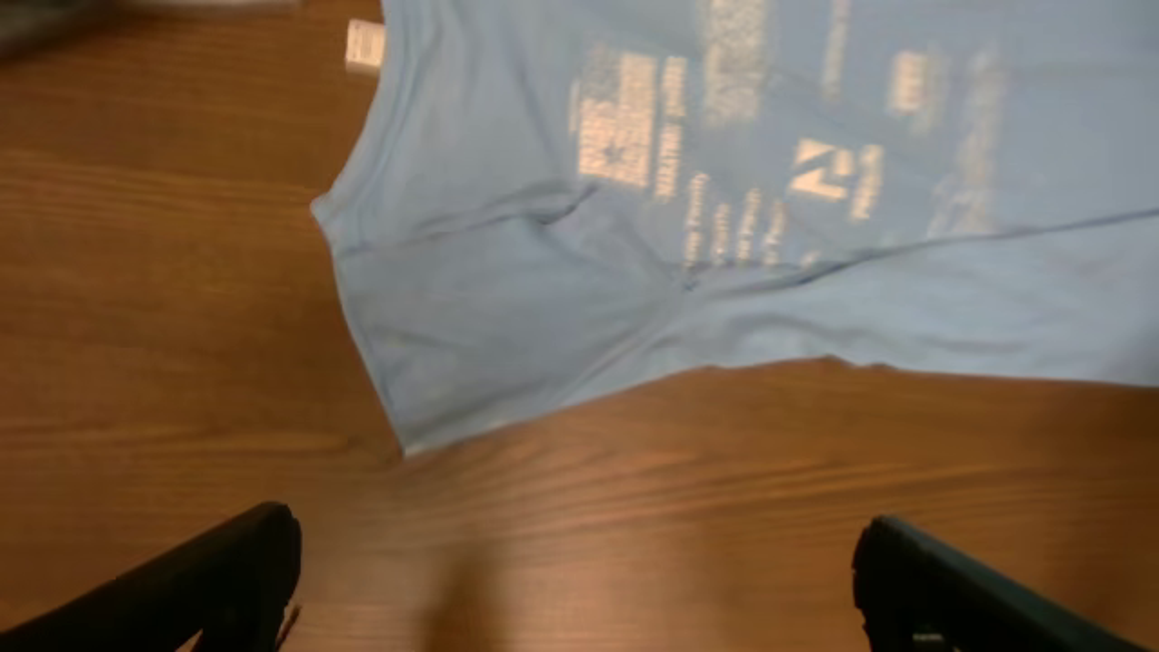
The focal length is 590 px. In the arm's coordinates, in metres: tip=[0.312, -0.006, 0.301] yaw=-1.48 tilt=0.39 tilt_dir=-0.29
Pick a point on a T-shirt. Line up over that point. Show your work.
T-shirt: at (665, 187)
Going straight down, the gripper lands at: (511, 334)
Gap right in the image: about 0.106 m
Gap up in the image: about 0.102 m
Image right, in the arm's axes = (cos(yaw), sin(yaw)) = (cos(-1.48), sin(-1.48)) = (0.091, -0.996)
Image up, in the arm's axes = (-sin(yaw), cos(yaw)) = (0.996, 0.091)
Move = gap right * image right + gap up * image up = 0.106 * (0.091, -0.996) + 0.102 * (0.996, 0.091) = (0.111, -0.096) m
Target = tip + move = (0.312, -0.006) + (0.111, -0.096) = (0.423, -0.102) m
Length of the move = sqrt(0.111^2 + (-0.096)^2) = 0.147 m
Lined up before the move (within 0.02 m)? 0.147 >= 0.02, so no
